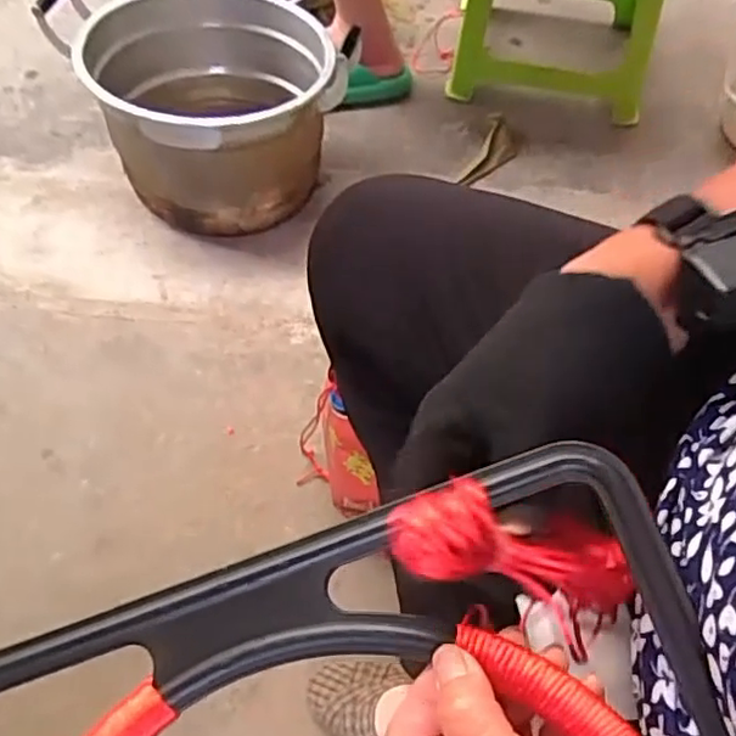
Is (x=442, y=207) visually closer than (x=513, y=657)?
No

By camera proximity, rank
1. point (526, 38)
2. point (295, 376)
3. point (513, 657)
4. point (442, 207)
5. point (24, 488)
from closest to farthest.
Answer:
point (513, 657) < point (442, 207) < point (24, 488) < point (295, 376) < point (526, 38)

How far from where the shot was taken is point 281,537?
2.665ft

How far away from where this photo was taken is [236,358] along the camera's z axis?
990 millimetres

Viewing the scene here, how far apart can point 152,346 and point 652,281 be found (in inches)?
30.23

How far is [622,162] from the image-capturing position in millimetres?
1258

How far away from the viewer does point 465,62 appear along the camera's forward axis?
4.230ft

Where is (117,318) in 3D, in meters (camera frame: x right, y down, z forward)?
(-0.324, -0.058, 1.021)

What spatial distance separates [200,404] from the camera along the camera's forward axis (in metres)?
0.944

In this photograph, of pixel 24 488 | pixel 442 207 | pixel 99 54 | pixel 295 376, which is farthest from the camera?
pixel 99 54

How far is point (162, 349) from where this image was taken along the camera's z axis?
0.987m

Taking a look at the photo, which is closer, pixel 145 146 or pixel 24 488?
pixel 24 488

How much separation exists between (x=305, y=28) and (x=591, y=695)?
3.688 ft

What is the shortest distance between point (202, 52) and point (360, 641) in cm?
108.7

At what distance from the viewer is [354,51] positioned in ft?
3.273

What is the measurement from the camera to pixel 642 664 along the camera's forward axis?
0.276 meters

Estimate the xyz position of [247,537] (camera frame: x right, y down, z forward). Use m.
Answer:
(-0.130, 0.187, 0.804)

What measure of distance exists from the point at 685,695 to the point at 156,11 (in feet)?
3.640

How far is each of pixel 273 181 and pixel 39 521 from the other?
52.9 cm

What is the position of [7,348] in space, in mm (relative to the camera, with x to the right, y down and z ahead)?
(-450, -17, 992)

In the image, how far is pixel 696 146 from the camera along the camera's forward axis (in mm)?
1290

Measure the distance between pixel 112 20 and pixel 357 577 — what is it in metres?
0.791
